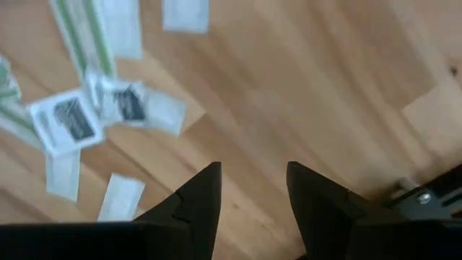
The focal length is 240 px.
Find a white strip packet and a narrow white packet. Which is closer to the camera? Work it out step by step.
White strip packet: pixel (114, 16), depth: about 18.2 cm
Narrow white packet: pixel (125, 188), depth: about 26.0 cm
Compare the depths: 18.2 < 26.0
Answer: white strip packet
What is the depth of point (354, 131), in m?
0.23
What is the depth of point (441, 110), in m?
0.22
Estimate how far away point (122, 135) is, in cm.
23.6
